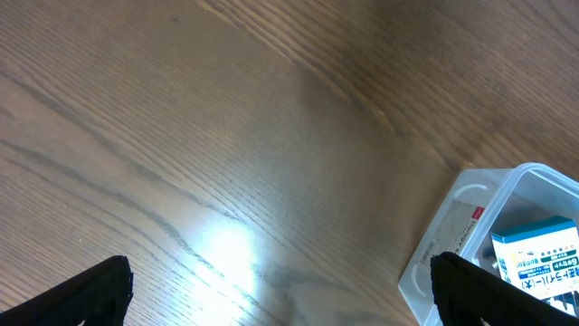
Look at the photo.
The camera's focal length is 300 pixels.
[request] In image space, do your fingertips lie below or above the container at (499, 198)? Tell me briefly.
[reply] In the picture, the fingertips are below the container at (499, 198).
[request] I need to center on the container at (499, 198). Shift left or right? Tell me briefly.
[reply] My answer: right.
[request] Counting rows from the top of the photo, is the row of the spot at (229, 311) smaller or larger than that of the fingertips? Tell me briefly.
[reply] The row number is larger for the spot at (229, 311).
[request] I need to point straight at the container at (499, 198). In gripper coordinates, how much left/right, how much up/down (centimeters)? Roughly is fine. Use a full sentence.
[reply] It's 18 centimeters right and 6 centimeters down in the gripper's frame.
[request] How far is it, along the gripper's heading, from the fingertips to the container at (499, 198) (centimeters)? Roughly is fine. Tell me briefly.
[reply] About 14 centimeters.
